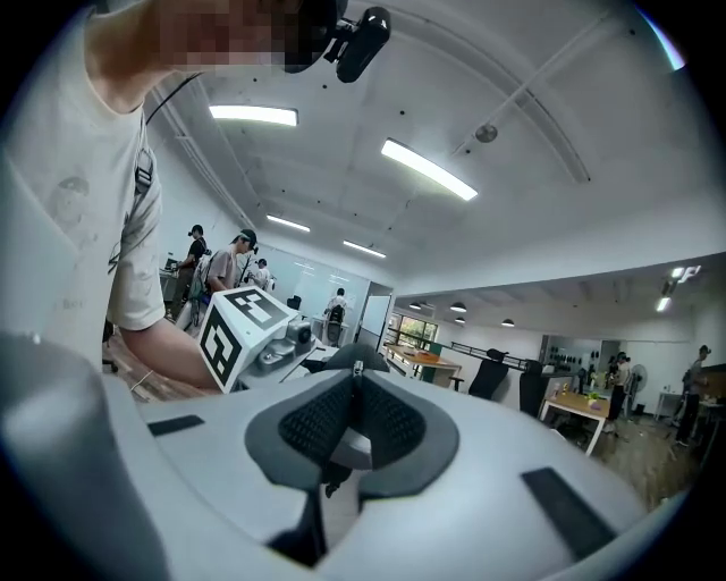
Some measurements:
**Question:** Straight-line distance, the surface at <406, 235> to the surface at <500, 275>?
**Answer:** Somewhere around 2.49 meters.

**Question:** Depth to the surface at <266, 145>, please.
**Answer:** Maybe 2.32 meters.

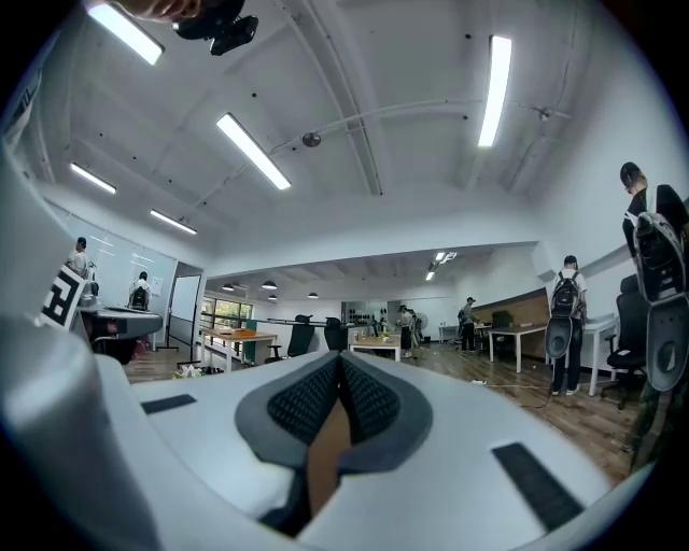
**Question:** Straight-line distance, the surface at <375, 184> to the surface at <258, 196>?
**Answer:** Somewhere around 2.53 meters.

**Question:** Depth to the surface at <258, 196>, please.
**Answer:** Maybe 3.23 meters.

